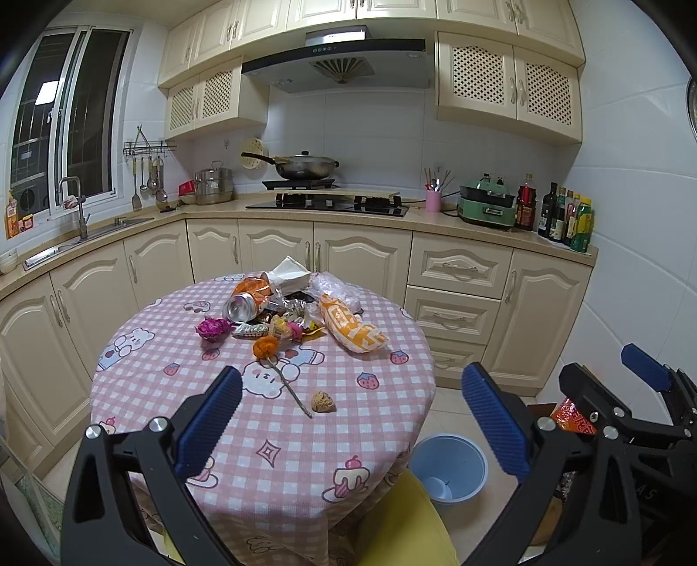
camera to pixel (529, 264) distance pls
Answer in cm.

88.4

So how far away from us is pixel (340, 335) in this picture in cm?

37.7

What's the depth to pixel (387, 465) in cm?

22.7

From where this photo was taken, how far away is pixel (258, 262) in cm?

123.5

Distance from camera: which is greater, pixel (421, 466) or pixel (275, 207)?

pixel (275, 207)

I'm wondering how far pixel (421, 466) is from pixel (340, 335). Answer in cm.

69.7

